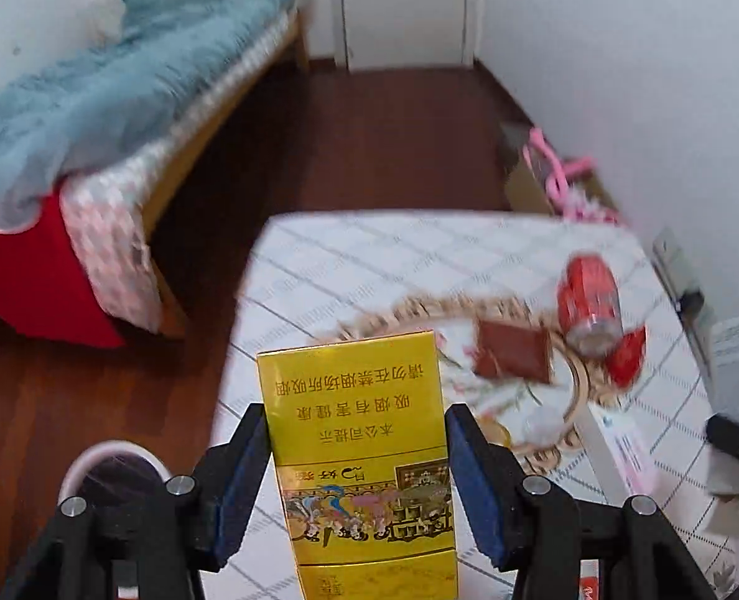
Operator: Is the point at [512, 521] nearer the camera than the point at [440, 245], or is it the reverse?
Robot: Of the point at [512, 521] and the point at [440, 245], nearest the camera position is the point at [512, 521].
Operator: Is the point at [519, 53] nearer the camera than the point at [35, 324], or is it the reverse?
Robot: Of the point at [519, 53] and the point at [35, 324], nearest the camera position is the point at [35, 324].
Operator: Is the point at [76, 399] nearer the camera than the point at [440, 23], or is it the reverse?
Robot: Of the point at [76, 399] and the point at [440, 23], nearest the camera position is the point at [76, 399].
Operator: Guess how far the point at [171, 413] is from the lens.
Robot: In camera coordinates, the point at [171, 413] has a depth of 74.4 centimeters.
